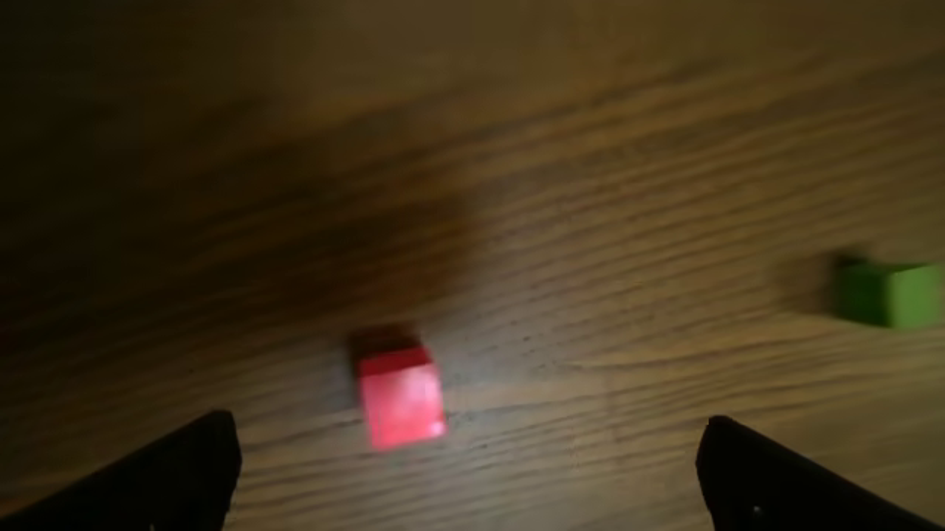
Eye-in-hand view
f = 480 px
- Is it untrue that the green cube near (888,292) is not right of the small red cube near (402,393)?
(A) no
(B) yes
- (B) yes
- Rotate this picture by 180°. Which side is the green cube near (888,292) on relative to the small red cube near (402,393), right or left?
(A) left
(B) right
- (A) left
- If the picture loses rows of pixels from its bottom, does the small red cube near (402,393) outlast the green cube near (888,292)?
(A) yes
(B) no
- (B) no
